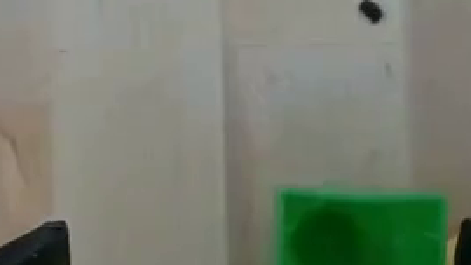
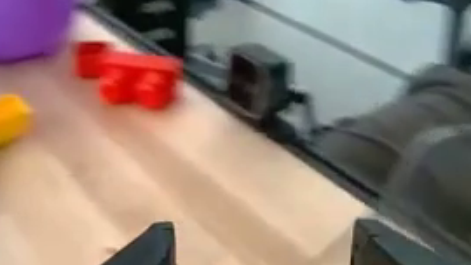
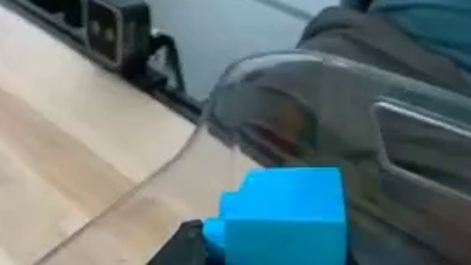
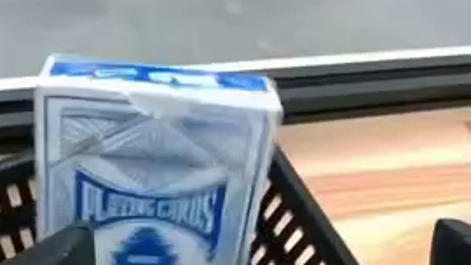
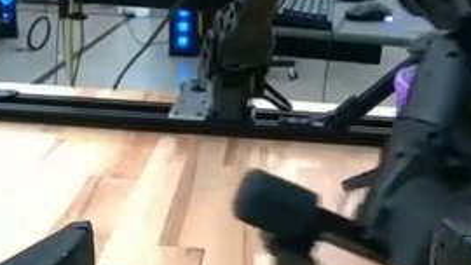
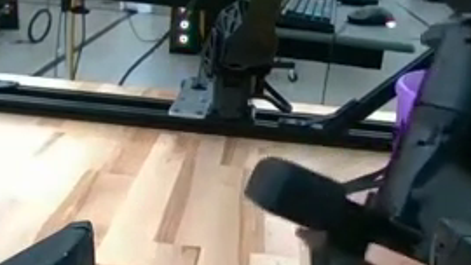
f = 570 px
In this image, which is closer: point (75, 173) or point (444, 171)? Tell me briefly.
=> Point (444, 171) is nearer.
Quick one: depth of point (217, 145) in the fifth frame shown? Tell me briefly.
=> About 73.1 centimeters.
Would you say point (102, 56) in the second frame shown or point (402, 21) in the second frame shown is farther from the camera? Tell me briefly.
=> It would be point (402, 21) in the second frame shown.
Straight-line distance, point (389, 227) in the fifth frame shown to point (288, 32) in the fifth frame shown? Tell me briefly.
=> roughly 93.7 centimeters
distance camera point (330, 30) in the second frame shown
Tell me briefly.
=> I'd estimate 290.4 centimeters.
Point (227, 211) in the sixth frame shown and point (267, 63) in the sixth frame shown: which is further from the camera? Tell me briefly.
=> Point (267, 63) in the sixth frame shown is the more distant one.
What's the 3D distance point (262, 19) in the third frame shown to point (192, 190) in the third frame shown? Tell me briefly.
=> Approximately 233.6 centimeters.
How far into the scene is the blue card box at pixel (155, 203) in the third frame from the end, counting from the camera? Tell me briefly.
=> Somewhere near 16.9 centimeters.
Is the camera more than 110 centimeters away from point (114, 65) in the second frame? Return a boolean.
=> false
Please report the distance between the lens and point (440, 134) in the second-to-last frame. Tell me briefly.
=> Somewhere near 29.2 centimeters.
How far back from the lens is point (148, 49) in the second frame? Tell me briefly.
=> The depth is 55.7 centimeters.
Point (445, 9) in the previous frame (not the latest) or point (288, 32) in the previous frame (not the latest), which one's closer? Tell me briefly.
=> That would be point (445, 9) in the previous frame (not the latest).
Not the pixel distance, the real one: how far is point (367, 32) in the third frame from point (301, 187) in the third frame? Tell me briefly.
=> Close to 74.8 centimeters.
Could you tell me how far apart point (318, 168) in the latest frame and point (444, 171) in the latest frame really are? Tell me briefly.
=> Around 39.9 centimeters.
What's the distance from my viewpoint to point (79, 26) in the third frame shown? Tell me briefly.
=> Approximately 87.0 centimeters.
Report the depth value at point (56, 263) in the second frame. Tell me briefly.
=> It's roughly 30.7 centimeters from the lens.
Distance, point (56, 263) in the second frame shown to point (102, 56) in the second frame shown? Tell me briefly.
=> It comes to 22.5 centimeters.
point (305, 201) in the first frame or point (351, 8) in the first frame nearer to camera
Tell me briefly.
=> That would be point (305, 201) in the first frame.
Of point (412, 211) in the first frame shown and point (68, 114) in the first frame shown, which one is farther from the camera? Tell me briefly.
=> Point (68, 114) in the first frame shown lies farther out.
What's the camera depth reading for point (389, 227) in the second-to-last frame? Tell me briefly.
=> Its depth is about 29.6 centimeters.
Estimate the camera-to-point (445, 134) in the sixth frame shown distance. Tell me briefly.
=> About 28.9 centimeters from the camera.
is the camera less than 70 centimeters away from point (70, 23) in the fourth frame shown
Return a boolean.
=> false
